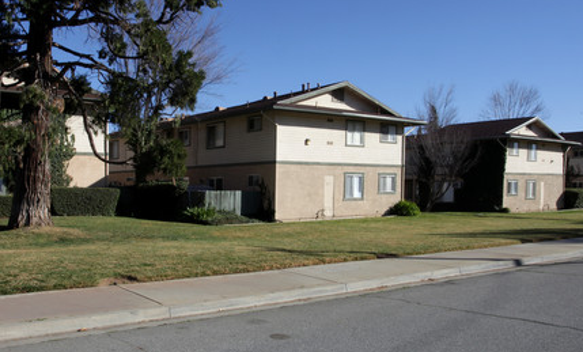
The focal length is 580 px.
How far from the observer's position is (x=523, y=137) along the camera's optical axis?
132 feet

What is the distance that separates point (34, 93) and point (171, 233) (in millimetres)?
6918

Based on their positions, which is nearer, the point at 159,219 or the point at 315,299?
the point at 315,299

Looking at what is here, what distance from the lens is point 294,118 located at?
27.3m

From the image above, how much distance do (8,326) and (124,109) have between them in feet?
36.0

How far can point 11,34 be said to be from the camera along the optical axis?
15.3 m

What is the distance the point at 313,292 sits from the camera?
9710 mm

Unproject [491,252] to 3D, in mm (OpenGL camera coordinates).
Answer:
(5179, -1980, -15757)

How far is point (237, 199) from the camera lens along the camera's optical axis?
26484mm

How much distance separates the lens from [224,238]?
59.5ft

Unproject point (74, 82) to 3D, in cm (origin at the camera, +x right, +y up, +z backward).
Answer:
(-683, 295, -1754)

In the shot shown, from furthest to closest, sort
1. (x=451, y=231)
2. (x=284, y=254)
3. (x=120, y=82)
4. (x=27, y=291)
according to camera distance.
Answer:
1. (x=451, y=231)
2. (x=120, y=82)
3. (x=284, y=254)
4. (x=27, y=291)

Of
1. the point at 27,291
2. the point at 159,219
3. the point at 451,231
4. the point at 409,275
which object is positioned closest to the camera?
the point at 27,291

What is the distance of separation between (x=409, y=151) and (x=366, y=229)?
17.5 meters

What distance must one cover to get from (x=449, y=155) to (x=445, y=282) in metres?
27.3

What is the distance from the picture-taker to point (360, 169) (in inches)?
1200

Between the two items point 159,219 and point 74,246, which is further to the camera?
point 159,219

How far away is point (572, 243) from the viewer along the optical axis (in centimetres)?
1844

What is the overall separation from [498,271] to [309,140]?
15557mm

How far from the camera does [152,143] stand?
55.9 feet

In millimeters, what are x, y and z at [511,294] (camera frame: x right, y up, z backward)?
(3663, -1977, -10164)

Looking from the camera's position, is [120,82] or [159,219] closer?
[120,82]

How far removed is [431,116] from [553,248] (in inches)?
993
